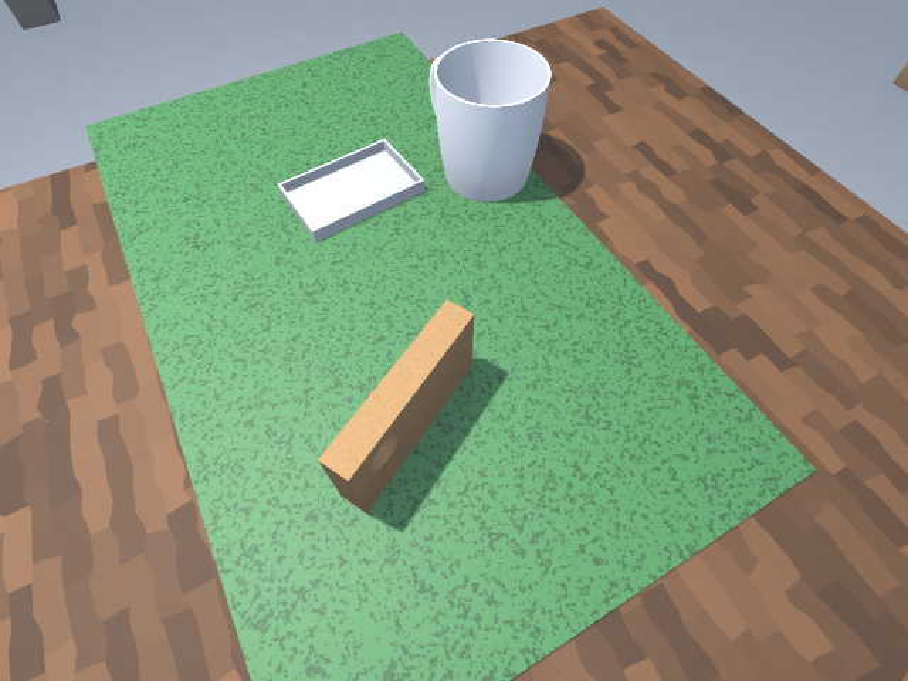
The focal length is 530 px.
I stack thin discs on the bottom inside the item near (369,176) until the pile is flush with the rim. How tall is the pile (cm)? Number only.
1.0
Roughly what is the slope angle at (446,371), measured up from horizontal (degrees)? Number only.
90
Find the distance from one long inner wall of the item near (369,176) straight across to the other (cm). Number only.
6.2
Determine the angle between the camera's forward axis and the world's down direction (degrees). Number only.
32
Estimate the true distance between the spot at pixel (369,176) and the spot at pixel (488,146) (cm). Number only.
12.3
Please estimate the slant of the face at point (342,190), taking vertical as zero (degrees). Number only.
90
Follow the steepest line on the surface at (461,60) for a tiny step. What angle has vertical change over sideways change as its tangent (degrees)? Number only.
90
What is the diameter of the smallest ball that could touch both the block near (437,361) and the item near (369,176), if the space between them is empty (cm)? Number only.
14.8
